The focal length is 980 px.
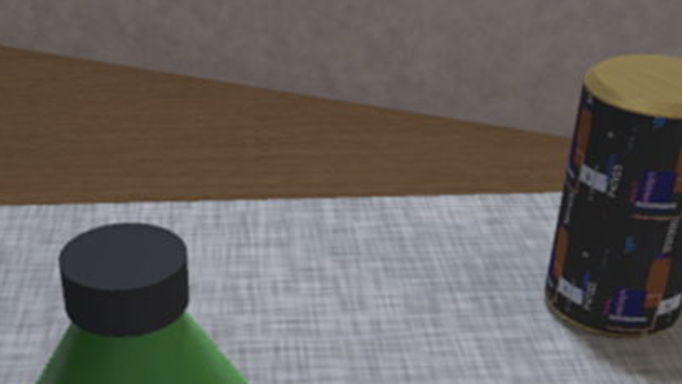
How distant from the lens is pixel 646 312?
0.471 m

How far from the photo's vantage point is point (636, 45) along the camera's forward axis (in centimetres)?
273.4

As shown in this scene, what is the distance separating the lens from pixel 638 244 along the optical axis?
454mm

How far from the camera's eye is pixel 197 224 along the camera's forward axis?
56.5cm

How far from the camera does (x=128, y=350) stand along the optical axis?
221 millimetres

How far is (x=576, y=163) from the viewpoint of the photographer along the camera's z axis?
463mm
